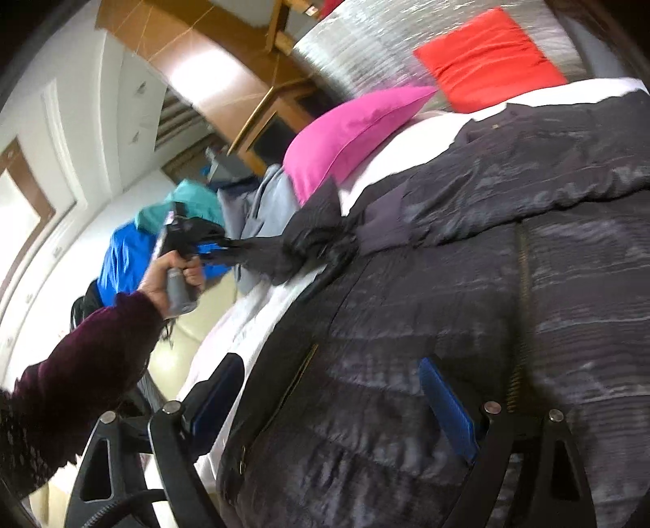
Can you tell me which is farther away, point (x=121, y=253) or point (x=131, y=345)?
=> point (x=121, y=253)
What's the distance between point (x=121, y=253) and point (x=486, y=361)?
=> 34.5 in
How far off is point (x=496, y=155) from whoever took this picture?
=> 6.1 in
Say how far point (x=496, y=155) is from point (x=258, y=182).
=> 36.1 in
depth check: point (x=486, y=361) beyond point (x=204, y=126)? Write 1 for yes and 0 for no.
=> 0
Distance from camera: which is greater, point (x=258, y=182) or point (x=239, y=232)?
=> point (x=258, y=182)
